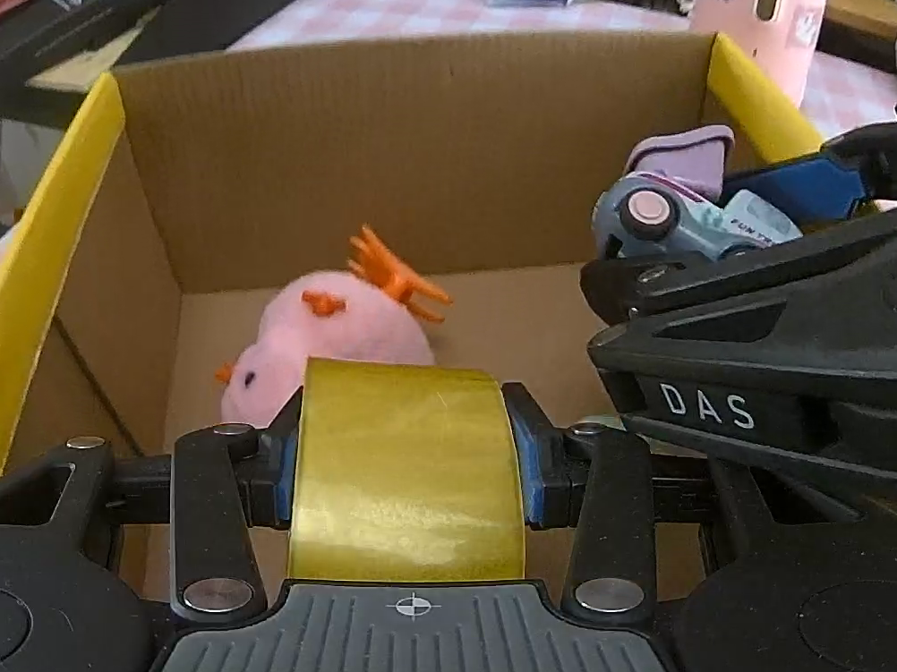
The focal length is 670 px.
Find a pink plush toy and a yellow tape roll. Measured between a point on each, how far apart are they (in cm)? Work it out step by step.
Pink plush toy: pixel (361, 313), depth ≈ 22.1 cm
Yellow tape roll: pixel (405, 471), depth ≈ 9.6 cm
Gap across the image ≈ 2.0 cm
Depth gap = 22.1 - 9.6 = 12.5 cm
Total distance = √(gap across the image² + depth gap²) = √(2.0² + 12.5²) = 12.7 cm
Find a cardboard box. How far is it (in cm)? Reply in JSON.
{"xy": [197, 183], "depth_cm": 25.4}
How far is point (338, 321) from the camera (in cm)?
21.7
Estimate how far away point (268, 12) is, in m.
0.540
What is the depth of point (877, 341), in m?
0.064
